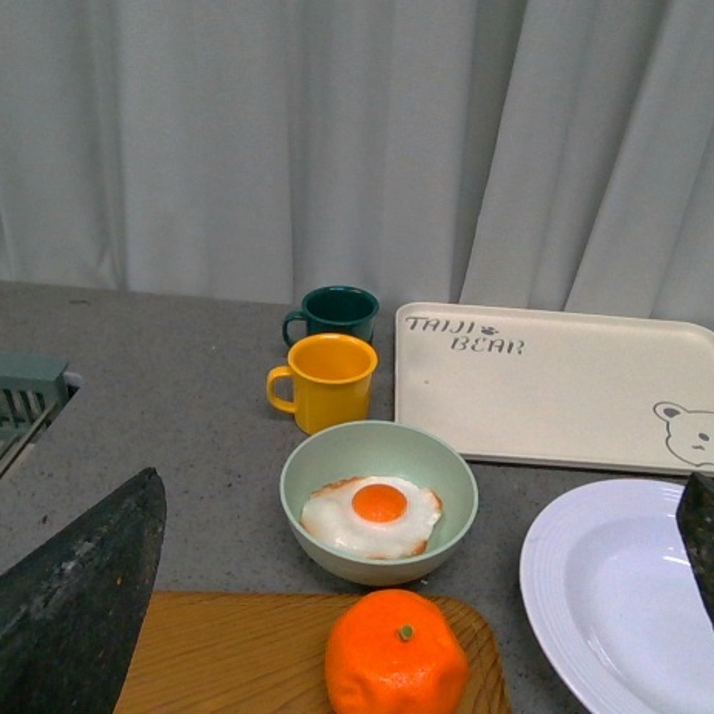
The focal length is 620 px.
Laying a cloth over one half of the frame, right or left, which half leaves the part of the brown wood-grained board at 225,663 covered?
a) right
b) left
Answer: b
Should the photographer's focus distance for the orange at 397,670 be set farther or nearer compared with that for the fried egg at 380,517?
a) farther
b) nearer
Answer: b
